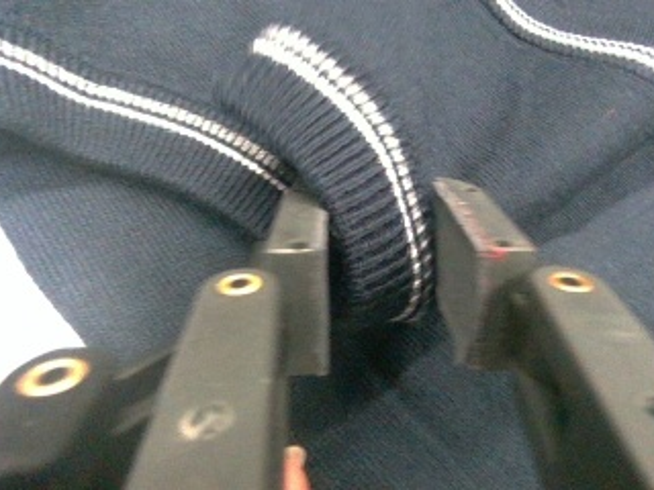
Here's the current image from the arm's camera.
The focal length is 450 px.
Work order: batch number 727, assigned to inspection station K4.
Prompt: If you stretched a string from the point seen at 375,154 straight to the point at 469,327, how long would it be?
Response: Approx. 0.044m.

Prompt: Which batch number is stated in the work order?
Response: Batch number 727

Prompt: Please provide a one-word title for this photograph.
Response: Gripping

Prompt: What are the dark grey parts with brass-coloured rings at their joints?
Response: The gripper's fingers

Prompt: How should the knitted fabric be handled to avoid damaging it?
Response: Gently, without snagging the knit

